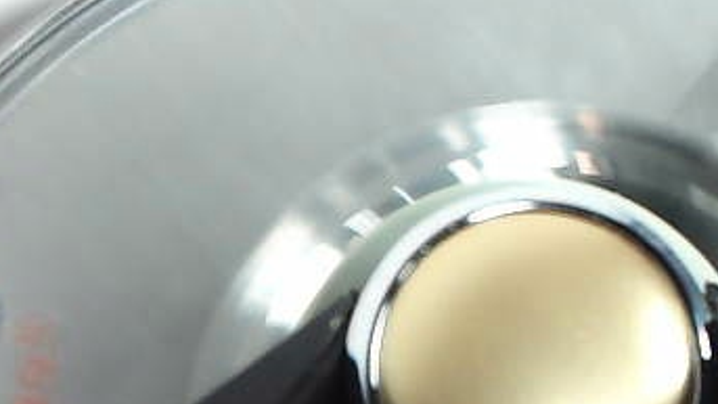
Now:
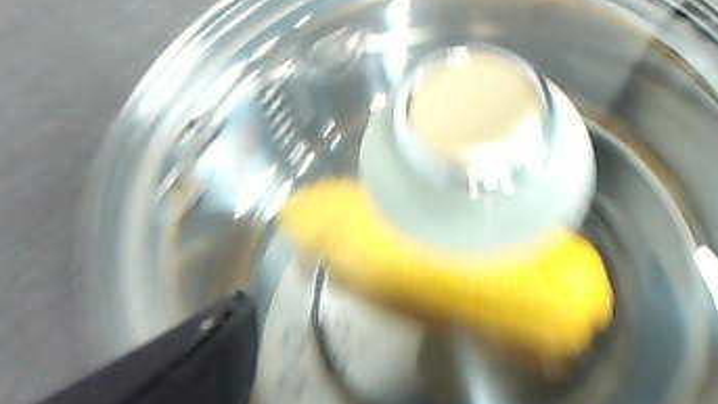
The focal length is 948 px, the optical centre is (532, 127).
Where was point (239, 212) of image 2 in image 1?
hidden
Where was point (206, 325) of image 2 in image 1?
on the gripper
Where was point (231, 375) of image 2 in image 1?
on the gripper
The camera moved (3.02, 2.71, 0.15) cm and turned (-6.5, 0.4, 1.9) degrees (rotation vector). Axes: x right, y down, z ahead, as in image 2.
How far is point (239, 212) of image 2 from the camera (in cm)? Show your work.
In image 1: hidden, so can't triangulate
Estimated depth ≈ 35.6 cm
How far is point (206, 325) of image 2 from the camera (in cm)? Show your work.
In image 1: it moves with the camera, so can't triangulate
Estimated depth ≈ 11.6 cm
